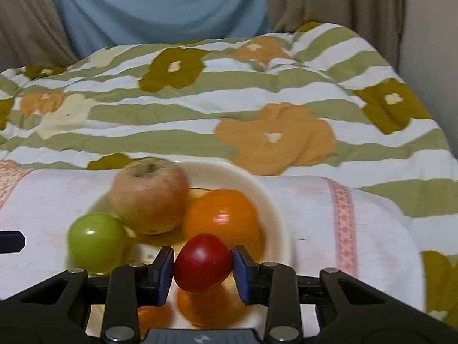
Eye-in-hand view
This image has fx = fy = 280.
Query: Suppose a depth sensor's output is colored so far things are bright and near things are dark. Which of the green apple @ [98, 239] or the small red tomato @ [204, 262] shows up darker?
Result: the small red tomato
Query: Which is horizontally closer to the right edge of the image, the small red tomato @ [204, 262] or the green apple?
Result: the small red tomato
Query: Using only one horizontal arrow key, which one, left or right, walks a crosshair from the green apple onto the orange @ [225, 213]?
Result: right
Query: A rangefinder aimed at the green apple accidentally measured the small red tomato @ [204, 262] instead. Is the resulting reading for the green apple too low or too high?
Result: too low
